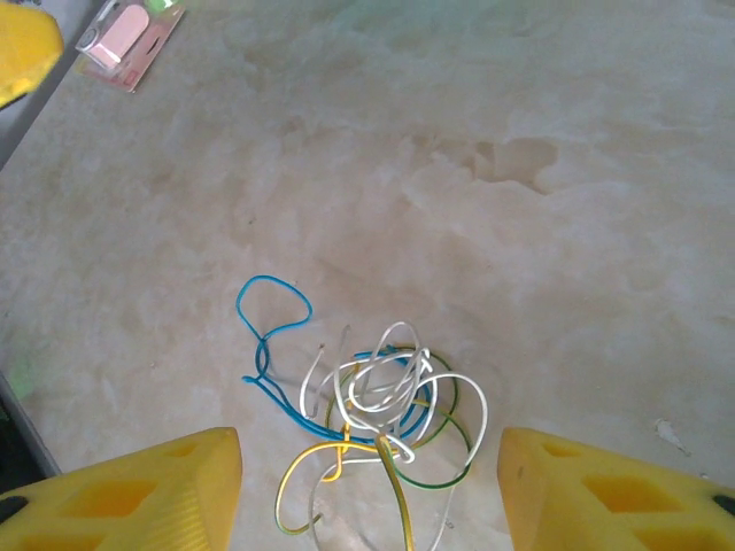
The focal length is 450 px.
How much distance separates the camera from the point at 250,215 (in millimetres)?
280

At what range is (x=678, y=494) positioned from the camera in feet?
0.211

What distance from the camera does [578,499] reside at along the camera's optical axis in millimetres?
63

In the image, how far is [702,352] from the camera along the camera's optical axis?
155 mm

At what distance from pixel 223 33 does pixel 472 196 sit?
27.9cm

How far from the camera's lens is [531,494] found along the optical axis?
3.05 inches

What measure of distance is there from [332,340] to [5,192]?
0.439 meters

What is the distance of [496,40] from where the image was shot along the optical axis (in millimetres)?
240

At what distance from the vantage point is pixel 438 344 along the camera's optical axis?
0.199 metres

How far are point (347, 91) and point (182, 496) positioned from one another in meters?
0.260

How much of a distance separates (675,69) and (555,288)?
0.109m

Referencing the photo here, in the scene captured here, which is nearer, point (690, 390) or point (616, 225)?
point (690, 390)

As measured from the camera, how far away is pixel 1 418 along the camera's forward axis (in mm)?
317

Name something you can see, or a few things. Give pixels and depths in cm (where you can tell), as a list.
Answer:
- cables (379, 402)
- table (517, 172): 20.9 cm

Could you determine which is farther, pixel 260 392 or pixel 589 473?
pixel 260 392

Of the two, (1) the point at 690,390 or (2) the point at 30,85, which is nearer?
(1) the point at 690,390

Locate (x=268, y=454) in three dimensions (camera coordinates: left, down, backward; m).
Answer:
(0.048, 0.084, -0.218)

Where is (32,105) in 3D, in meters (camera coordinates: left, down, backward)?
(0.394, -0.206, -0.525)
